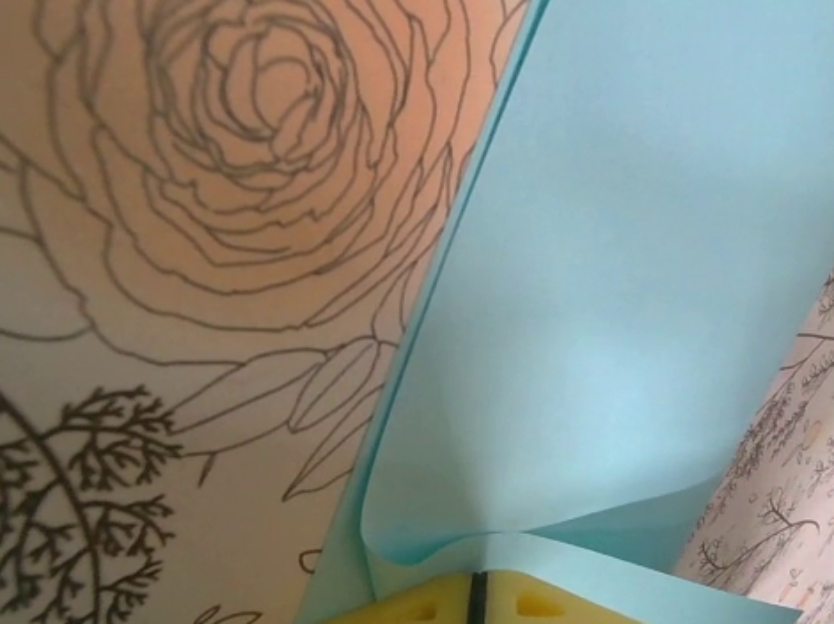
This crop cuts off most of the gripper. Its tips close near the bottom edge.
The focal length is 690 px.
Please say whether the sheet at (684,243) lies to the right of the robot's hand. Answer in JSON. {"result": true}
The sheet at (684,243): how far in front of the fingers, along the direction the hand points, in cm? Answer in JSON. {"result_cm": 2.4}
